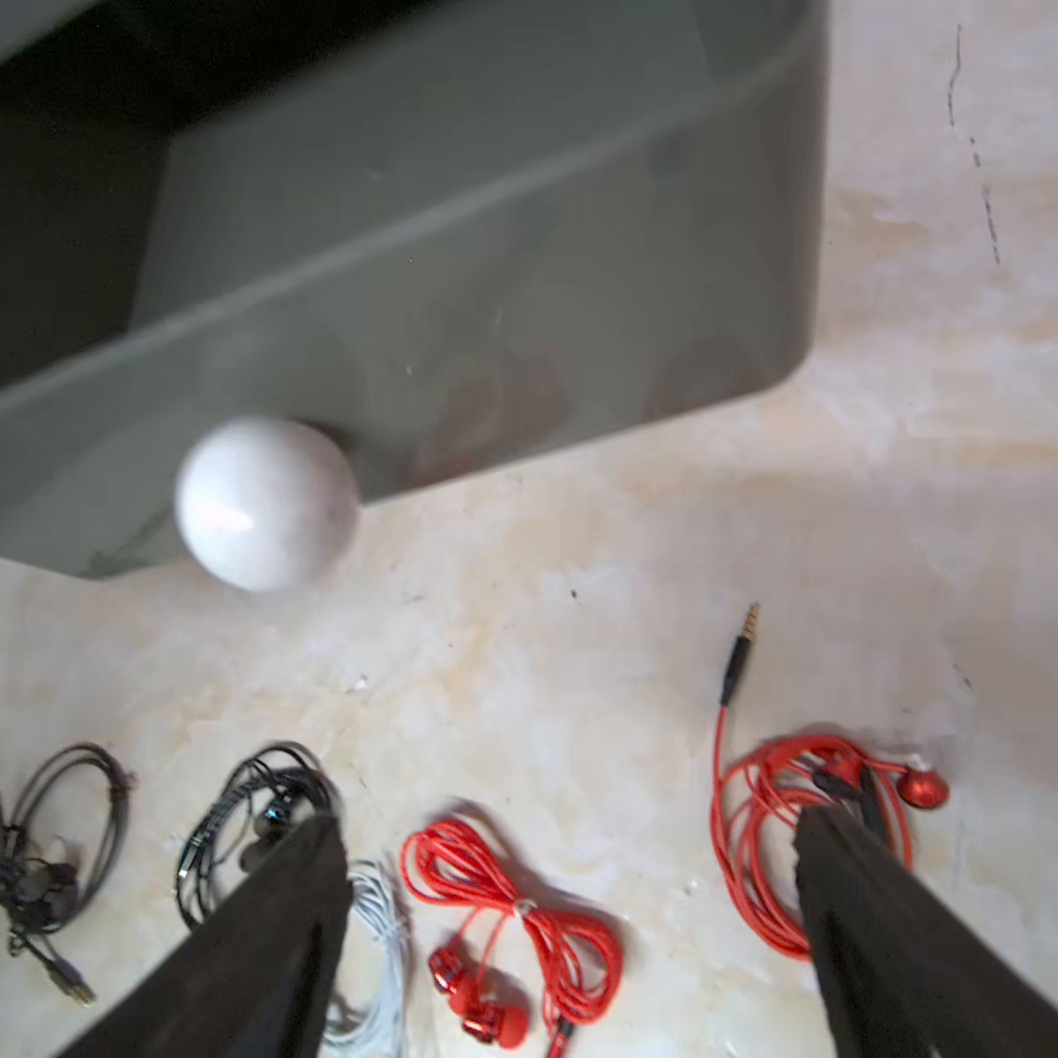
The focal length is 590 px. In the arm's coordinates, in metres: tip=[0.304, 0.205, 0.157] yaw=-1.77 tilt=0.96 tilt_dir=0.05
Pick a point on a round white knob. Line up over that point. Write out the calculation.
Round white knob: at (264, 497)
Going straight down, the gripper lands at: (702, 843)
Offset right in the picture ≈ -0.038 m
Offset up in the picture ≈ 0.047 m
Picture right, in the arm's axes = (cos(yaw), sin(yaw)) = (cos(-1.77), sin(-1.77)) = (-0.198, -0.980)
Picture up, in the arm's axes = (-sin(yaw), cos(yaw)) = (0.980, -0.198)
Move = offset right × picture right + offset up × picture up = -0.038 × (-0.198, -0.980) + 0.047 × (0.980, -0.198) = (0.054, 0.028) m
Target = tip + move = (0.304, 0.205) + (0.054, 0.028) = (0.358, 0.233) m
Distance to move = √(0.054² + 0.028²) = 0.061 m
Lined up before the move (within 0.02 m)? 0.061 ≥ 0.02, so no
